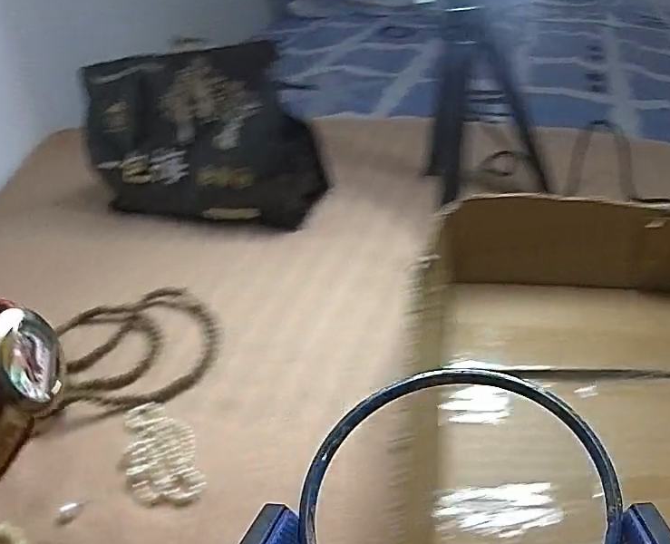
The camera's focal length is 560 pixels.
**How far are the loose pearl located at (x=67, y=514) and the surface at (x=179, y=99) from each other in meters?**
About 0.319 m.

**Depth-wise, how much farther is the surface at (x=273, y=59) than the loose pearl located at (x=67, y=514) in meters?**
About 0.114 m.

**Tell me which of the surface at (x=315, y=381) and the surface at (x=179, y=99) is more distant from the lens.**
The surface at (x=179, y=99).

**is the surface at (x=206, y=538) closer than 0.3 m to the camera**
Yep.

